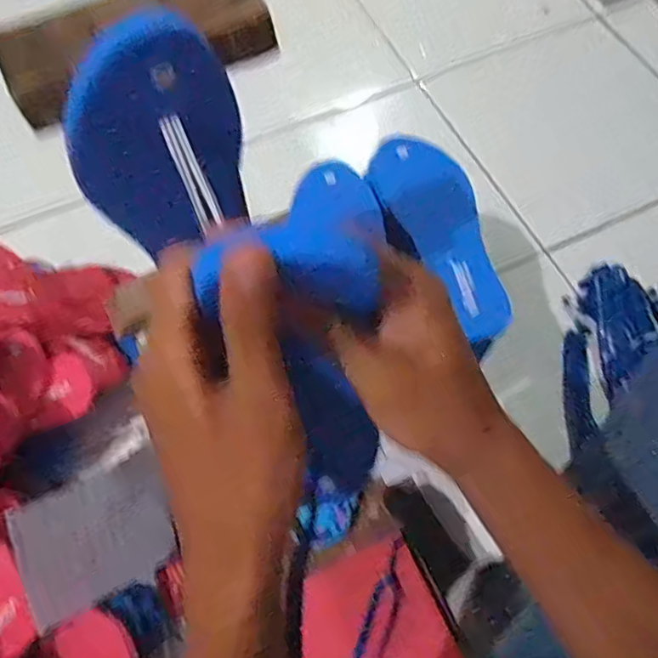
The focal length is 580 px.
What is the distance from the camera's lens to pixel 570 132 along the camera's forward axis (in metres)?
1.207

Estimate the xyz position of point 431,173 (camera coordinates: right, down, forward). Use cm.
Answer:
(10.5, -16.0, 60.0)

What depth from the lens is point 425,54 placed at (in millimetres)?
1284

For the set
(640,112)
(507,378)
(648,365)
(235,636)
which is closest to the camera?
(235,636)

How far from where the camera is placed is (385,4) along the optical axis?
125.2 cm

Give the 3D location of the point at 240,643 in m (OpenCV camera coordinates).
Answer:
(-0.053, 0.189, 0.350)

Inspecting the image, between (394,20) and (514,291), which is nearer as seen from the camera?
(514,291)

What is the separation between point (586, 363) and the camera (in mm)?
774

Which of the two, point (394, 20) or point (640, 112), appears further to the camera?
point (394, 20)

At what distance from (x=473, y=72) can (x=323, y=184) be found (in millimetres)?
851

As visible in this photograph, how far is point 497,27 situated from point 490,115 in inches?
7.26

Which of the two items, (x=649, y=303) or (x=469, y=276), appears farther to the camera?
(x=649, y=303)

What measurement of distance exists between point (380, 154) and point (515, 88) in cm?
78.3

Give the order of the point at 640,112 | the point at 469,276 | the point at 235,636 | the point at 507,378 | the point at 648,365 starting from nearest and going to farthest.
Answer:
the point at 235,636, the point at 469,276, the point at 648,365, the point at 507,378, the point at 640,112

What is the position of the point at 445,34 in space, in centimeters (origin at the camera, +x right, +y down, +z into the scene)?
(24.8, -62.5, 123.8)

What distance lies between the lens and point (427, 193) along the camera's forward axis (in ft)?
1.940

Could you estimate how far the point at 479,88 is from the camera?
128.7 centimetres

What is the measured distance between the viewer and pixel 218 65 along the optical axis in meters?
0.289

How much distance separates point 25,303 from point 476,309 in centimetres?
51.8

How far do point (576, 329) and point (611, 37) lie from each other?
1.948 ft

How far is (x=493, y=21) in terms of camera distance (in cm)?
117.6

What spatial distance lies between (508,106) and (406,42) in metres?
0.265

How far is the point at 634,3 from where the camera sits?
100.3cm
